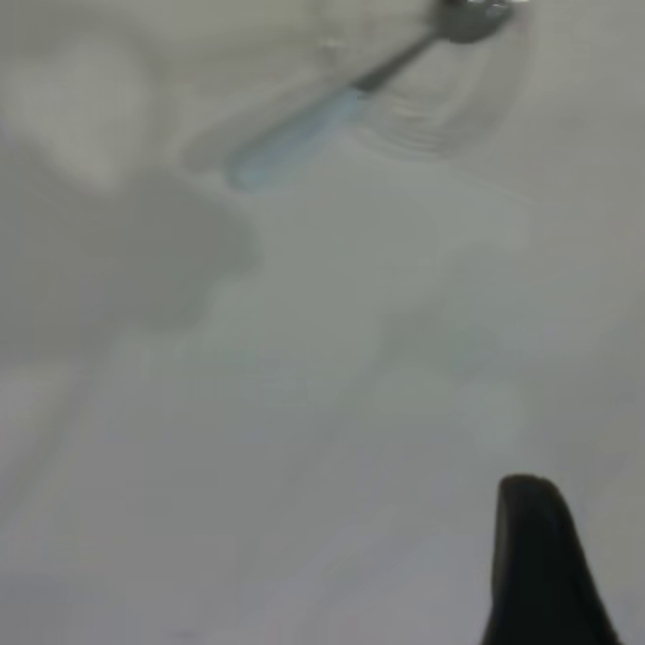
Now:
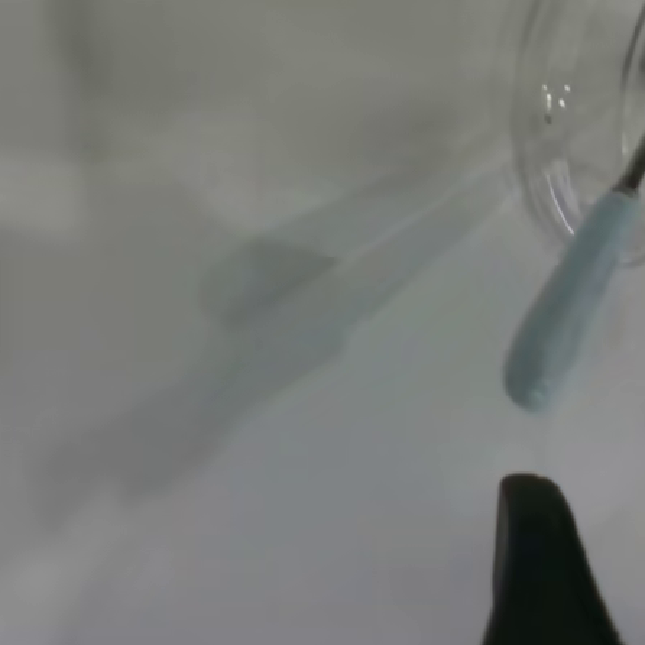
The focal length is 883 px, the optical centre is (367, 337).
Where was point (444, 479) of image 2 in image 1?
[301, 307]
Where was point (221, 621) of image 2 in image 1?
[127, 362]
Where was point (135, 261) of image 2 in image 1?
[56, 127]
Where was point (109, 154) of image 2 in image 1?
[38, 67]
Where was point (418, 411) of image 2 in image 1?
[271, 253]
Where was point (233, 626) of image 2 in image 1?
[136, 368]
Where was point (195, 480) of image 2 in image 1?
[103, 265]
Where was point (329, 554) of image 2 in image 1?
[207, 338]
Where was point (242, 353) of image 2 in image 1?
[129, 191]
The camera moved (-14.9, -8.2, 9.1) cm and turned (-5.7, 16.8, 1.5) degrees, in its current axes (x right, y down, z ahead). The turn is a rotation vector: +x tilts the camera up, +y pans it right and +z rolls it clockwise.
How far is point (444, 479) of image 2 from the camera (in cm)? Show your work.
In image 1: (301, 307)
Lens distortion: small
Without the rotation = (301, 307) rotated by (5.7, -16.8, -1.5) degrees = (23, 218)
Disparity in x = 23 − 444 = -421 px
Pixels from centre = 23 − 367 = -344 px
Depth = (focal length × move right − pixels from centre × move ahead) ÷ disparity = (883 × (-14.9) − (-344) × 9.1) ÷ (-421) = (-13156.7 − (-3130.4)) ÷ (-421) = -10026.3 ÷ (-421) = 23.8 cm
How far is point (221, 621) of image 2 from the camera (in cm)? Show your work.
In image 1: (127, 362)
Lens distortion: small
Without the rotation = (127, 362) rotated by (5.7, -16.8, -1.5) degrees = (-186, 282)
Disparity in x = -186 − 221 = -407 px
Pixels from centre = -186 − 367 = -553 px
Depth = (focal length × move right − pixels from centre × move ahead) ÷ disparity = (883 × (-14.9) − (-553) × 9.1) ÷ (-407) = (-13156.7 − (-5032.3)) ÷ (-407) = -8124.4 ÷ (-407) = 20.0 cm
